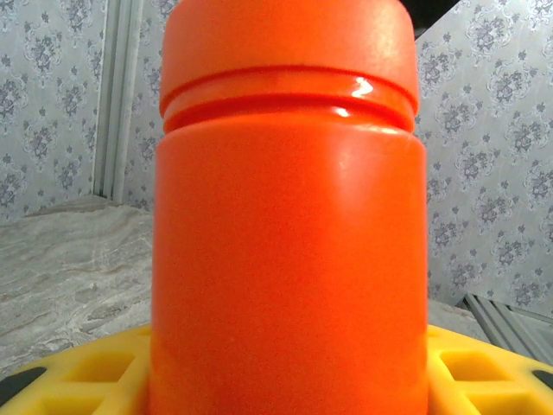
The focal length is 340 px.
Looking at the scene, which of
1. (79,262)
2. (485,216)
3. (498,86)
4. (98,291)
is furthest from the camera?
(485,216)

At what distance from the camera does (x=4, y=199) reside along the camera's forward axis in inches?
18.98

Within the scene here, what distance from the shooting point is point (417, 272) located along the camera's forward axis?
0.061 meters

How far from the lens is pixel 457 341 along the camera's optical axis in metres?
0.076

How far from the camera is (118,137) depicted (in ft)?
2.123

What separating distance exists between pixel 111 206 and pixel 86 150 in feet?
0.400

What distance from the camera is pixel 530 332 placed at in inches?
21.30

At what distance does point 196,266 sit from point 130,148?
68.1cm

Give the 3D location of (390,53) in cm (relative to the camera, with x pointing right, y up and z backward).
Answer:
(1.9, 2.7, -5.9)

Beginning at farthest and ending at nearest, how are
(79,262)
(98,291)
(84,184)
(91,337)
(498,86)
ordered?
(84,184), (498,86), (79,262), (98,291), (91,337)

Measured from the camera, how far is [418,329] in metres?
0.061

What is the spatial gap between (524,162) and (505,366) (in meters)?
0.617

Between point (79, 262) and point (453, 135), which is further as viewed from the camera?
point (453, 135)

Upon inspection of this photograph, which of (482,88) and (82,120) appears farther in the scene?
(82,120)

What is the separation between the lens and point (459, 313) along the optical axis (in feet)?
1.797

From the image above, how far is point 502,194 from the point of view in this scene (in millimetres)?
575

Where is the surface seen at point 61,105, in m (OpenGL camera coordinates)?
(-0.349, 0.163, -0.535)

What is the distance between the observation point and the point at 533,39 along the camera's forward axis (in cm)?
51.0

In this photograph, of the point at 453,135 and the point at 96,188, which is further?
the point at 96,188

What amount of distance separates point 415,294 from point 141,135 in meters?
0.679

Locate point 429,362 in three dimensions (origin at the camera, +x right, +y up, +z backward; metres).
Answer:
(0.031, -0.032, -0.069)

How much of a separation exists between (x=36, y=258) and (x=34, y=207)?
0.560 feet

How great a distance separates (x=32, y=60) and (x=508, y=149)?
0.735 metres
